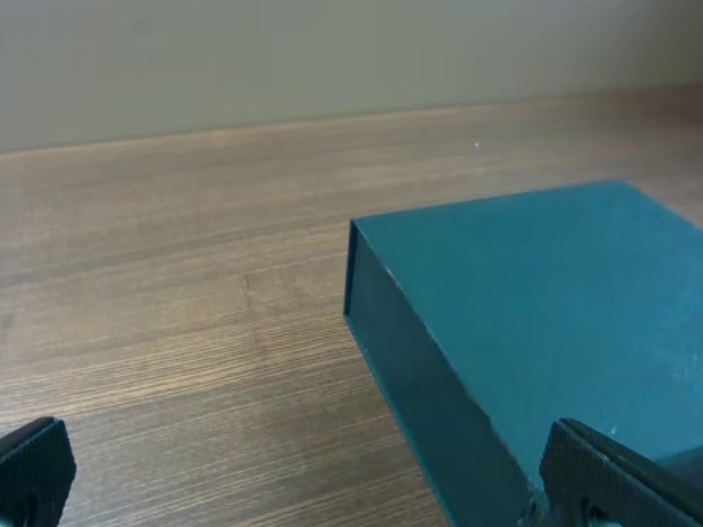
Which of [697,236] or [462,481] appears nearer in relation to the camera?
[462,481]

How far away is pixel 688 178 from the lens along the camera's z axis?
0.564m

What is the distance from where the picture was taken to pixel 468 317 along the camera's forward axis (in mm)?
244

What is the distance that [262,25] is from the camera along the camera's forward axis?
55.0 centimetres

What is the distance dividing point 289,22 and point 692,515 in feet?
1.933

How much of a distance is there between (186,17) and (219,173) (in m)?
0.170

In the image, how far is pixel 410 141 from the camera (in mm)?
597

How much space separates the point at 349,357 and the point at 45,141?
442 mm

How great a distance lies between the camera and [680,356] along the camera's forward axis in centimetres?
23.4

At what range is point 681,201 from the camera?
0.522 metres

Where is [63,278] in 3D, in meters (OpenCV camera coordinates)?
(-0.218, 0.011, 0.365)

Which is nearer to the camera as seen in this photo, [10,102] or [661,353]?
[661,353]

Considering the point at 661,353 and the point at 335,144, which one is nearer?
the point at 661,353

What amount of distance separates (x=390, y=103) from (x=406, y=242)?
0.429 m

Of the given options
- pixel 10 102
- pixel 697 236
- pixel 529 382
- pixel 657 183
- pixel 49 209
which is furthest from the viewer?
pixel 657 183

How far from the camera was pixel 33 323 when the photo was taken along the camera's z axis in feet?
1.073

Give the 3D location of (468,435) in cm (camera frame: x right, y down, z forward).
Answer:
(4.8, 7.2, 21.6)

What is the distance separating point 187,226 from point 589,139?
49.0 cm

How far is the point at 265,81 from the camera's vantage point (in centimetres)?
59.0

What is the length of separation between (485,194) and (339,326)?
0.787ft

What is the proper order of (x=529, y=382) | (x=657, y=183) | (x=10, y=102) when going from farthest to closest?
(x=657, y=183), (x=10, y=102), (x=529, y=382)

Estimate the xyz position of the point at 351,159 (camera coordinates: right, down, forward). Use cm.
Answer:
(-0.1, -11.2, 55.1)

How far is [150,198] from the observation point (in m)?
0.462
